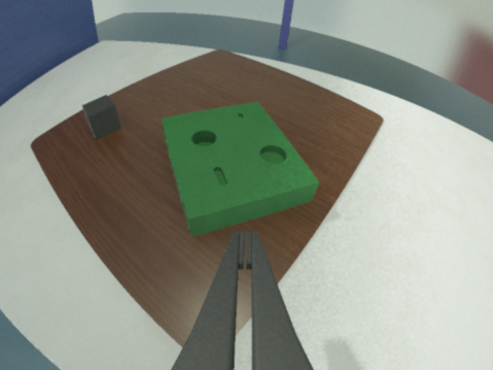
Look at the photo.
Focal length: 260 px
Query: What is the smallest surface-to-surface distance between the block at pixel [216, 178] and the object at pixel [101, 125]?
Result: roughly 6.2 centimeters
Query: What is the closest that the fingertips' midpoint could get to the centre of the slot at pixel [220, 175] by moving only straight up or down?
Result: roughly 7.9 centimeters
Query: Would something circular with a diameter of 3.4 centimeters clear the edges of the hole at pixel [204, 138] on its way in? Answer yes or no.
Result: no
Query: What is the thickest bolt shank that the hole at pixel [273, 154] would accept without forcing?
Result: roughly 2.4 centimeters
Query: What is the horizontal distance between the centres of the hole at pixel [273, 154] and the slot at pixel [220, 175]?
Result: roughly 5.3 centimeters
